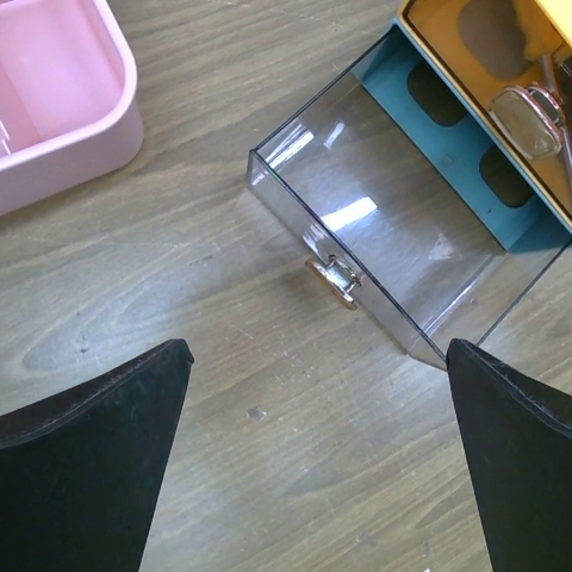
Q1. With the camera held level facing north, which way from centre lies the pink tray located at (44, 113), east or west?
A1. west

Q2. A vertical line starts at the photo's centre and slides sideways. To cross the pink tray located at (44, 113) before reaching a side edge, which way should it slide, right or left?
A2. left

